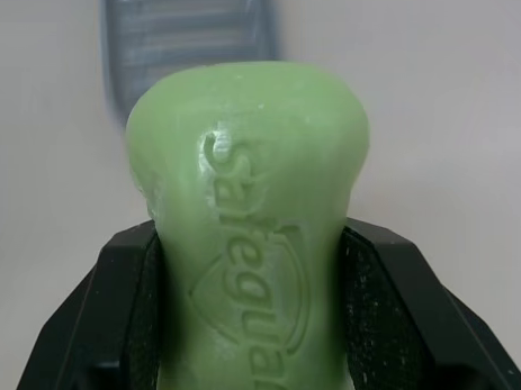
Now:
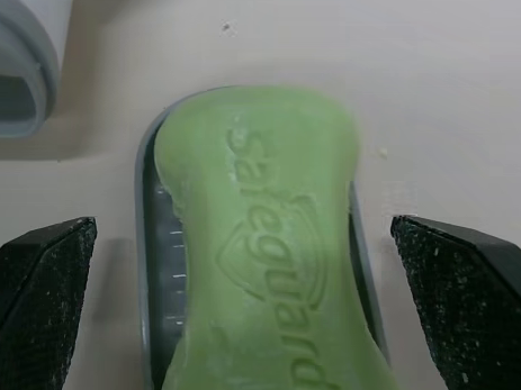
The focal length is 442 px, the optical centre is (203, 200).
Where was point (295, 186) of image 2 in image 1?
moved
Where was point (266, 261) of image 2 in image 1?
moved
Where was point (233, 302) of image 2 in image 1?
moved
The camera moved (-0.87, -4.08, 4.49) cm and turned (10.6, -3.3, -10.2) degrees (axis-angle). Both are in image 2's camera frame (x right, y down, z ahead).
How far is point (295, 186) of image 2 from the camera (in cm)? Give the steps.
Match in image 1: it moved, so can't triangulate
Estimated depth ≈ 9.1 cm
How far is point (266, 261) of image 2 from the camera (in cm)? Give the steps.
Match in image 1: it moved, so can't triangulate
Estimated depth ≈ 8.5 cm
